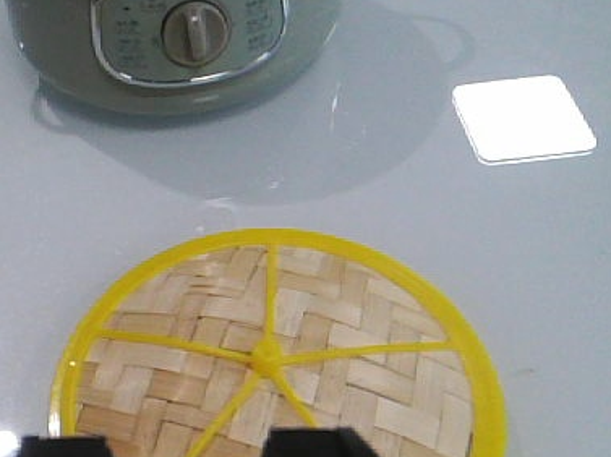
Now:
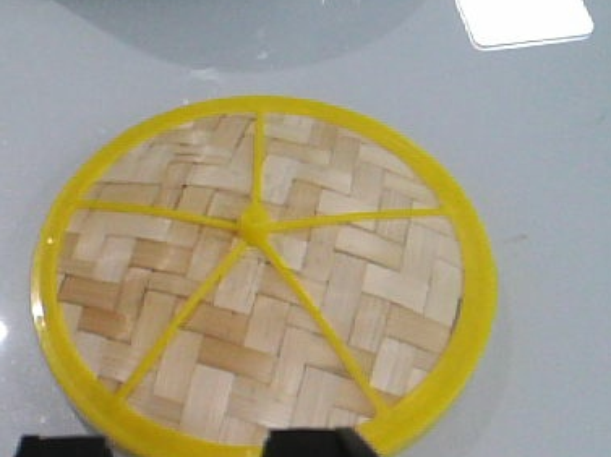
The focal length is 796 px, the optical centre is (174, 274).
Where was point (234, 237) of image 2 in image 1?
[248, 369]
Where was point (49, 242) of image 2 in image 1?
[69, 367]
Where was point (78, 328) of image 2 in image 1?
out of view
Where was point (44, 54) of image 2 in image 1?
[67, 186]
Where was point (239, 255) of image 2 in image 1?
[252, 387]
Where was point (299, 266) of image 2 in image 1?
[311, 399]
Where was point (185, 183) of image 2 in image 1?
[200, 315]
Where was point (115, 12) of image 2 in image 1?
[135, 147]
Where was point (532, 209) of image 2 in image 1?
[539, 342]
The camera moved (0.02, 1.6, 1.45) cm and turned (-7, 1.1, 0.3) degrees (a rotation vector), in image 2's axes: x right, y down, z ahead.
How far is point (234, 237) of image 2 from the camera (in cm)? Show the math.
In image 1: (248, 369)
Lens distortion: small
Corrected for the turn = (248, 369) rotated by (7, -1.1, -0.3) degrees = (232, 271)
Parallax in y = 271 - 237 = 34 px
Pixels from centre = 271 - 274 = -3 px
Depth = (focal length * move down - pixels from centre * move ahead) / parallax = (796 * 1.6 - (-3) * 1.45) / 34 = (1273.6 - (-4.35)) / 34 = 1277.95 / 34 = 37.6 cm
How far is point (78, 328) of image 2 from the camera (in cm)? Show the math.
In image 1: out of view, so can't triangulate
Estimated depth: about 37.5 cm
